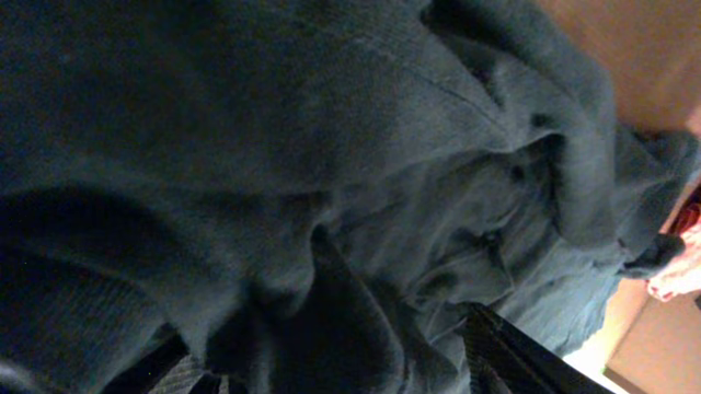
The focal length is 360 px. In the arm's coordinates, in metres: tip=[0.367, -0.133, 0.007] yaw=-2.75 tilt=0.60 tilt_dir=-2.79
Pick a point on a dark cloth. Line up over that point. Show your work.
Dark cloth: pixel (305, 170)
Where the gripper would land: (348, 323)
Error right in the picture: about -0.007 m
Error up in the picture: about 0.044 m
Picture right, in the arm's axes = (cos(yaw), sin(yaw)) = (cos(-2.75), sin(-2.75)) = (-0.924, -0.382)
Picture up, in the arm's axes = (-sin(yaw), cos(yaw)) = (0.382, -0.924)
Move = error right * picture right + error up * picture up = -0.007 * (-0.924, -0.382) + 0.044 * (0.382, -0.924) = (0.023, -0.038) m
Goal = tip + move = (0.367, -0.133) + (0.023, -0.038) = (0.390, -0.171) m
Distance to move = sqrt(0.023^2 + (-0.038)^2) = 0.044 m
Lined up before the move (within 0.02 m)? 0.044 >= 0.02, so no
